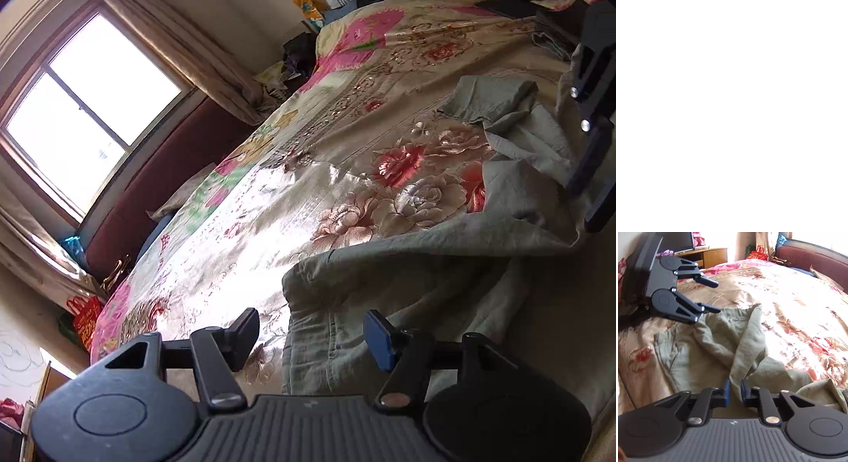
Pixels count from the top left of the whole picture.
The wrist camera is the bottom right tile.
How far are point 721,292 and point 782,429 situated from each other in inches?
20.11

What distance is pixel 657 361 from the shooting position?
0.833 feet

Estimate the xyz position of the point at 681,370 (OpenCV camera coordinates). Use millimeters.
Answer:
(-103, 46, 245)

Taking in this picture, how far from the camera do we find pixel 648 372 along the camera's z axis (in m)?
0.232

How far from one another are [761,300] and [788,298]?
129mm

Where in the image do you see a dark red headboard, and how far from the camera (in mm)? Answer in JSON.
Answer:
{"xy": [823, 265], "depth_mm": 1283}

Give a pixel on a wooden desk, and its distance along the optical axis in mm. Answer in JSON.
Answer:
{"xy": [710, 256], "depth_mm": 1208}

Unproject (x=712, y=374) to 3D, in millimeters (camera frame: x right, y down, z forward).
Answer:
(-38, 51, 237)

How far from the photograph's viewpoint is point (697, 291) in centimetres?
52.1

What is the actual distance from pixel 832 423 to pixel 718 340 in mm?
254

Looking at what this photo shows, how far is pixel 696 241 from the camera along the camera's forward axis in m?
1.282

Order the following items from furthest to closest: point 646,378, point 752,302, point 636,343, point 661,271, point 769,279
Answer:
point 769,279 → point 752,302 → point 636,343 → point 646,378 → point 661,271

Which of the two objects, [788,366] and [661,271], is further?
[788,366]

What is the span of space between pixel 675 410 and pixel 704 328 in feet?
0.799

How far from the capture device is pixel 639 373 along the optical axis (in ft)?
0.751

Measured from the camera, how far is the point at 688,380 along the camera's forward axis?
23.1 cm

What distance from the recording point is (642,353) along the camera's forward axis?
0.265 meters

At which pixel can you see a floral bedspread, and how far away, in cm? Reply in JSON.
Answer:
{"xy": [797, 306], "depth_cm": 44.6}

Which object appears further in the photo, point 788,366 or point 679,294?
point 788,366

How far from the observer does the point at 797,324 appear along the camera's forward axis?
36.6 centimetres
